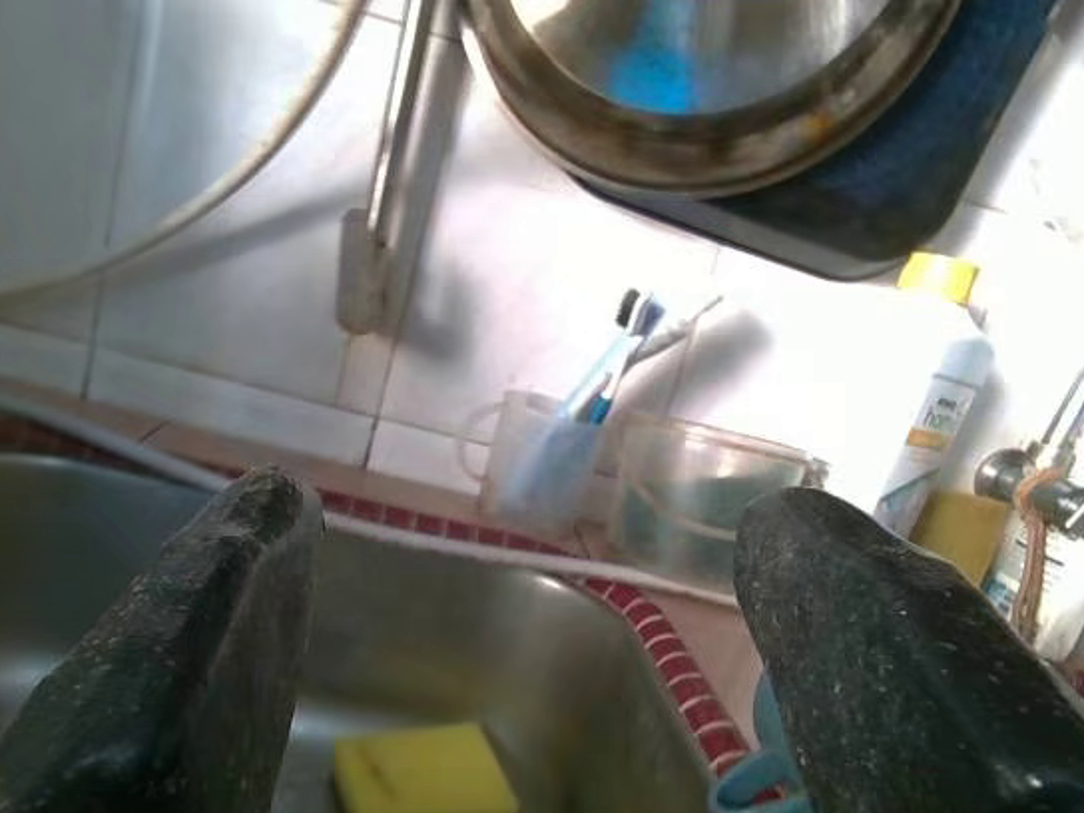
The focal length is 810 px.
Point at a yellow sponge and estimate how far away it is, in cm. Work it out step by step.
Position in the image: (411, 786)
Opposite edges: (341, 795), (504, 776)
Size in the image = √((504 - 341)² + (795 - 776)²) = 164 px
True size ≈ 9.5 cm
Depth = focal length · true size / size in the image = 810 · 9.5 / 164 = 46.9 cm
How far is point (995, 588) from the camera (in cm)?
57.1
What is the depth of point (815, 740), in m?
0.083
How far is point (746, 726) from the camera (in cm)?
34.9
